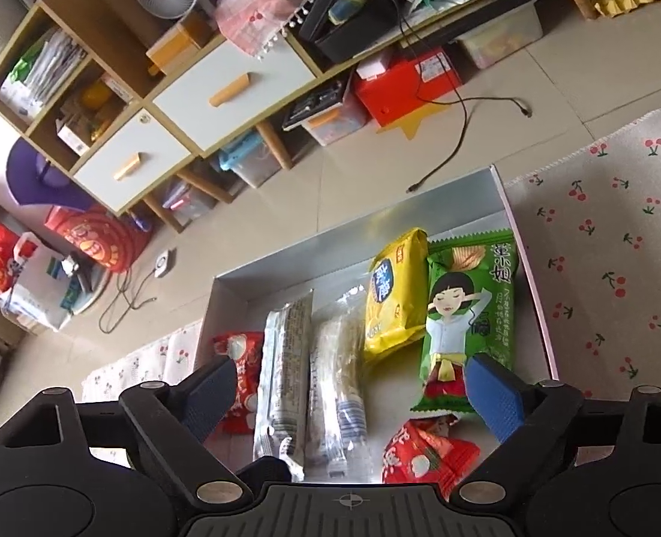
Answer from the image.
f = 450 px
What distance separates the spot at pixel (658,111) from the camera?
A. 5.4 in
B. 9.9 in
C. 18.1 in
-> B
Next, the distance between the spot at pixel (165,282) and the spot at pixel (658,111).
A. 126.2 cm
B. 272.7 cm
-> A
